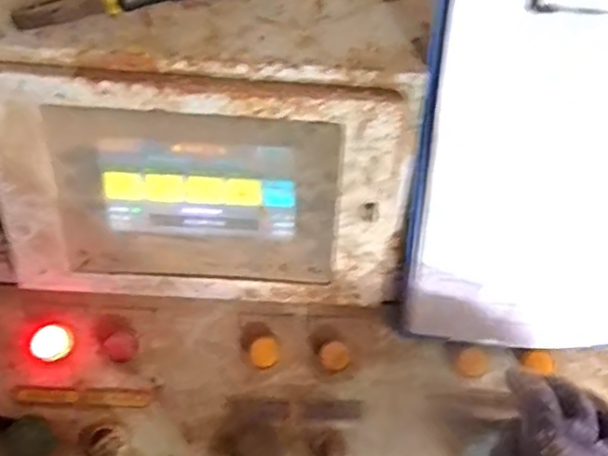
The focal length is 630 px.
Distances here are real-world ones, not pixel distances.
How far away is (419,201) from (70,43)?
0.290 m

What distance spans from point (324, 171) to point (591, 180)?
0.689ft

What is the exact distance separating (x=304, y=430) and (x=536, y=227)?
257 millimetres

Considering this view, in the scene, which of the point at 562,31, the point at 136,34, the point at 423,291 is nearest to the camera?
the point at 562,31

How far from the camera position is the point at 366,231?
51.0cm

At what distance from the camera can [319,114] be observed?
46.0 centimetres

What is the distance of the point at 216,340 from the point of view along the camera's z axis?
0.572 meters

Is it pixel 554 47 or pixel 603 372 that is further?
pixel 603 372

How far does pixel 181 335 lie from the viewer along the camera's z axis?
22.51 inches

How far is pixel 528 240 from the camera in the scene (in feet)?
1.654

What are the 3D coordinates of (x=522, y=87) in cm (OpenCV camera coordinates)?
(16.1, -10.3, 45.6)

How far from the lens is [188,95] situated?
45.9 centimetres

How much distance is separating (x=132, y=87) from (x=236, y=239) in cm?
15.2

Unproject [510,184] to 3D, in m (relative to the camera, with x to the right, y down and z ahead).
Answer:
(0.164, -0.034, 0.492)

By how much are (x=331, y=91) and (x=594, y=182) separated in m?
0.219

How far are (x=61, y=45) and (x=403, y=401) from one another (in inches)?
15.53

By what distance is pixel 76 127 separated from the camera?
19.06 inches

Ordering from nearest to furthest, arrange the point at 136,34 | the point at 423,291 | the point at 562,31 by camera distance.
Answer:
the point at 562,31, the point at 136,34, the point at 423,291

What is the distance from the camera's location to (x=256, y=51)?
0.469m

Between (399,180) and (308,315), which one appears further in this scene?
(308,315)

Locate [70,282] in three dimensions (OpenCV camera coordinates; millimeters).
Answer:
(-197, 46, 554)

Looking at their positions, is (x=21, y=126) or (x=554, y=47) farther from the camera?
(x=21, y=126)

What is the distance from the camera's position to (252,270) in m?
0.547
